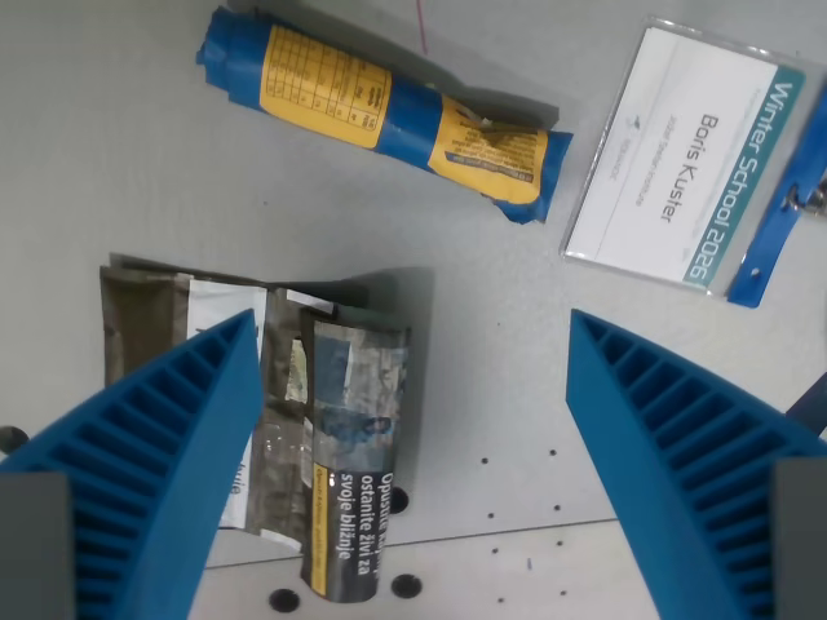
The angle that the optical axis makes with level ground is 66 degrees.
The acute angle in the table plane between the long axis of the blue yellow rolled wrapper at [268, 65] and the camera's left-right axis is 21 degrees.
